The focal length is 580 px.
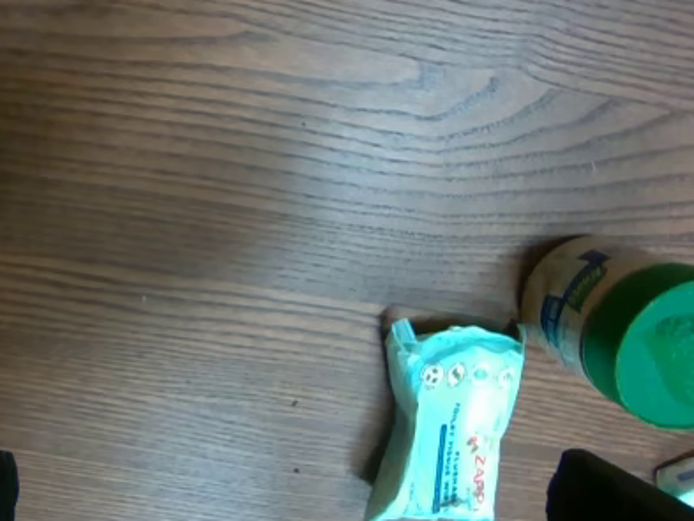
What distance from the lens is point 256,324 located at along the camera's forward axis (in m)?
0.30

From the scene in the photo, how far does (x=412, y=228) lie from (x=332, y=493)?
16.0 centimetres

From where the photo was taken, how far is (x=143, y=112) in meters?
0.26

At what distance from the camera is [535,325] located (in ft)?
1.01

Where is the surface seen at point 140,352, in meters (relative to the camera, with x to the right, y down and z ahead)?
(-0.109, 0.048, 0.291)

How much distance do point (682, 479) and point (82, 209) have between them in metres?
0.37

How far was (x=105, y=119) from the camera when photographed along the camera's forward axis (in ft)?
0.86

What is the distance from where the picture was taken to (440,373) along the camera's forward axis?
0.948ft

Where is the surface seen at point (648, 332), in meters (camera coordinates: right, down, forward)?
(0.118, 0.029, 0.243)

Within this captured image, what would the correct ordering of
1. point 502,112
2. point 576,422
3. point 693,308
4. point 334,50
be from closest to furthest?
1. point 693,308
2. point 334,50
3. point 502,112
4. point 576,422

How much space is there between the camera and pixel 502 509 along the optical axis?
0.35m

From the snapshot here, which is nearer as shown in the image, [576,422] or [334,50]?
[334,50]

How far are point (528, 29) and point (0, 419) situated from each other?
1.101 feet

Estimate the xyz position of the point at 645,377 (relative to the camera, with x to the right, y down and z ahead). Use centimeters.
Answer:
(11.9, 4.7, 24.6)

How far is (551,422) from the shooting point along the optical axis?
0.34m

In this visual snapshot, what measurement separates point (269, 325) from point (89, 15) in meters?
0.17

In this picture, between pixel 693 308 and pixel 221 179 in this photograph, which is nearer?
pixel 693 308

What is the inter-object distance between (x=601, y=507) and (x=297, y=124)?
225 mm

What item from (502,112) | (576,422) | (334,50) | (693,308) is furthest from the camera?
(576,422)

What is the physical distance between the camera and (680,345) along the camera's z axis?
244mm

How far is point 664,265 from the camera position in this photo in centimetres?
25.9

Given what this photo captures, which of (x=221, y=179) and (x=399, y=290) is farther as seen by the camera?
(x=399, y=290)

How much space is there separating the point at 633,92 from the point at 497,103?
0.07 m
